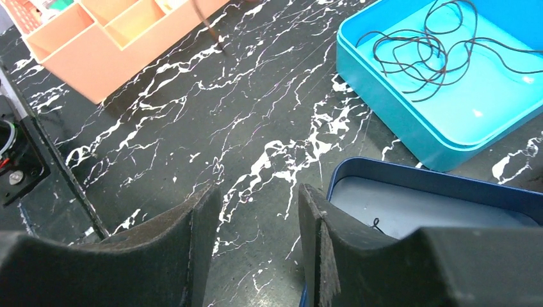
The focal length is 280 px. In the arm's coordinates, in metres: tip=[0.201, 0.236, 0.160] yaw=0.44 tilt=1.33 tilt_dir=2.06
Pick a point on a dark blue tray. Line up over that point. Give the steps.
Dark blue tray: pixel (433, 175)
Going straight down, the gripper lands at: (292, 235)
Offset right in the image ≈ 0.124 m
Offset up in the image ≈ 0.032 m
Image right, in the arm's axes = (cos(yaw), sin(yaw)) = (cos(0.44), sin(0.44)) = (0.905, 0.426)
Image up, in the arm's axes = (-sin(yaw), cos(yaw)) = (-0.426, 0.905)
Move = offset right × image right + offset up × image up = 0.124 × (0.905, 0.426) + 0.032 × (-0.426, 0.905) = (0.099, 0.082) m
Target = tip + move = (0.201, 0.236) + (0.099, 0.082) = (0.300, 0.318) m
Length of the move = √(0.099² + 0.082²) = 0.129 m
Already lined up (within 0.02 m)? 0.129 ≥ 0.02, so no
